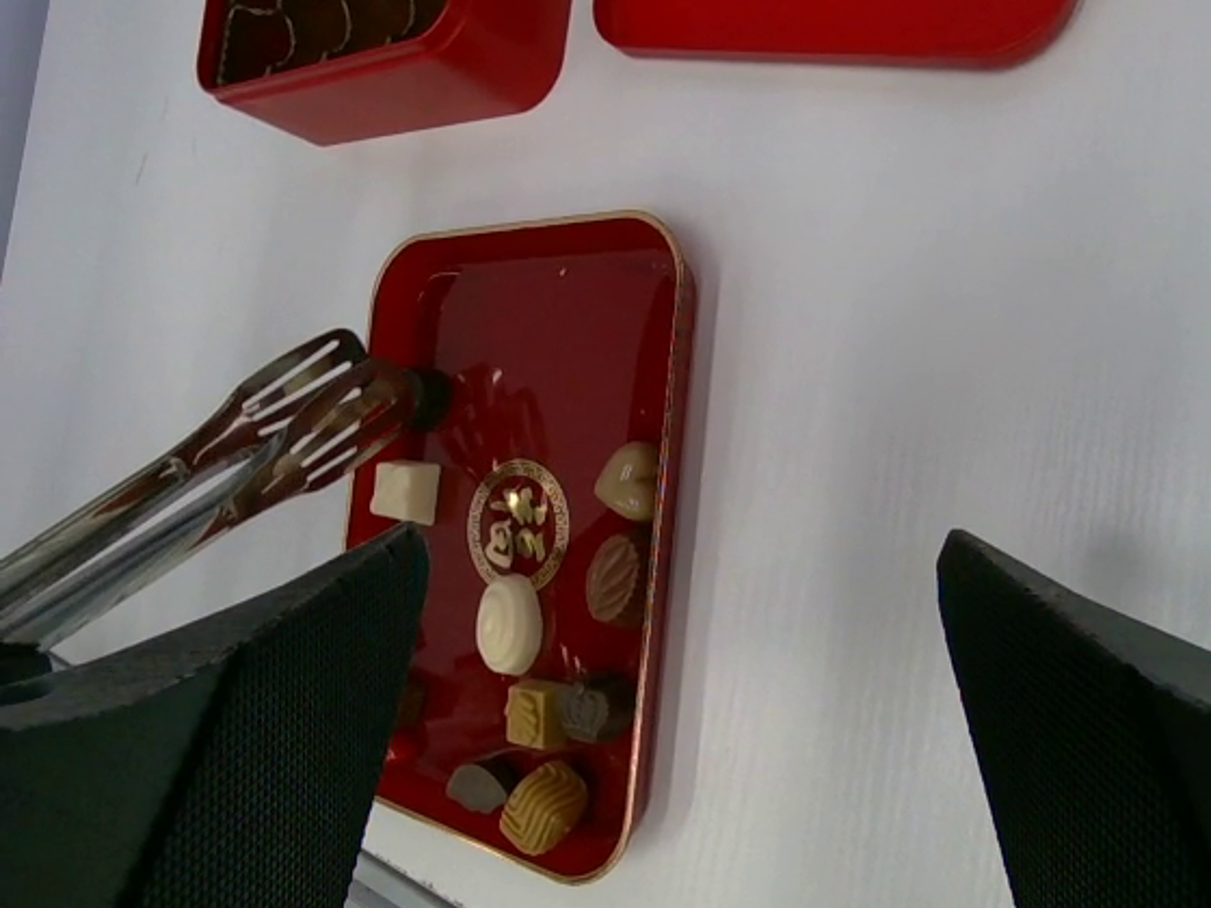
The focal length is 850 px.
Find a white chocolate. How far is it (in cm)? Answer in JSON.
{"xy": [405, 485], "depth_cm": 35.8}
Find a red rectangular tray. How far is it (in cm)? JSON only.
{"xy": [487, 59], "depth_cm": 33.4}
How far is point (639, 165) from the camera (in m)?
0.330
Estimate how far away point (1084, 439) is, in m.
0.237
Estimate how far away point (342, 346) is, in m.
0.324
